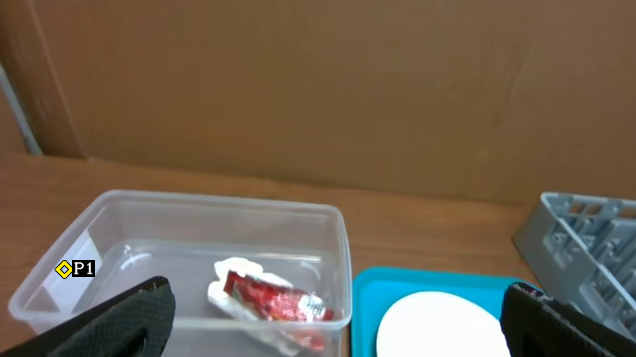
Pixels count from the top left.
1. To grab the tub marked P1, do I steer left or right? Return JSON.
{"result": "left"}
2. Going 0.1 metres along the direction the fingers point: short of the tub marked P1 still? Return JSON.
{"result": true}
